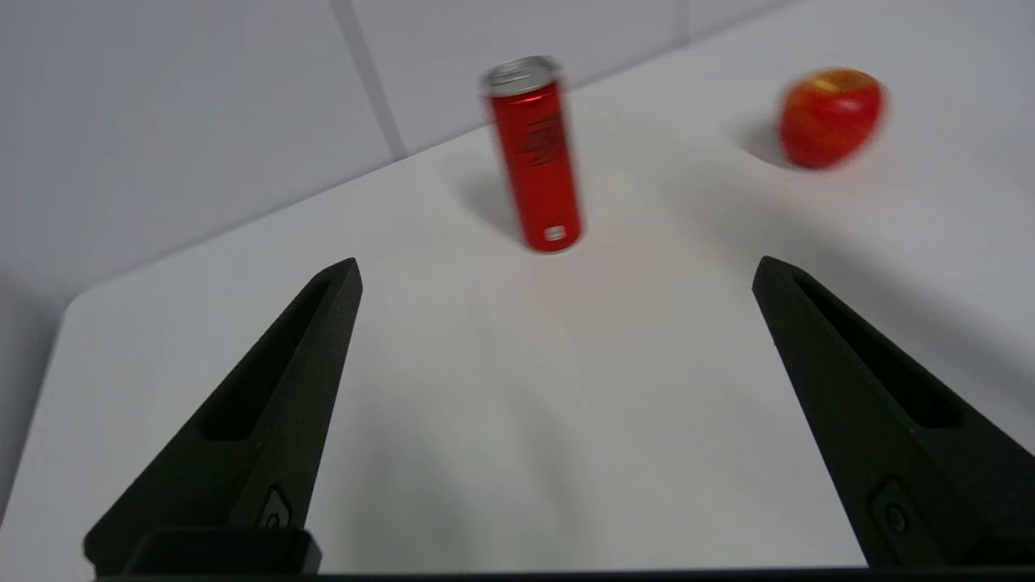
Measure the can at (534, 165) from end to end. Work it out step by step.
Real size ≈ 15.1 cm
Edge pixels: (518, 59), (548, 251)
Apparent size = sqrt((548 - 518)^2 + (251 - 59)^2) = 194 px
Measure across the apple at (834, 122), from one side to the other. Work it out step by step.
Real size ≈ 7.5 cm
Edge pixels: (808, 75), (852, 153)
Apparent size = sqrt((852 - 808)^2 + (153 - 75)^2) = 90 px
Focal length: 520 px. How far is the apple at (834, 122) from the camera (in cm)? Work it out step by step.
Distance from the camera = focal length * real size / apparent size = 520 * 7.5 / 90 = 43.3 cm
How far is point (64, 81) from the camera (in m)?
0.431
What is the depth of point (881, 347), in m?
0.089
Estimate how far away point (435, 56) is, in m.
0.544
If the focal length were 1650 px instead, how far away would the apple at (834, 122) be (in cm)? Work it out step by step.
Distance from the camera = focal length * real size / apparent size = 1650 * 7.5 / 90 = 137.5 cm
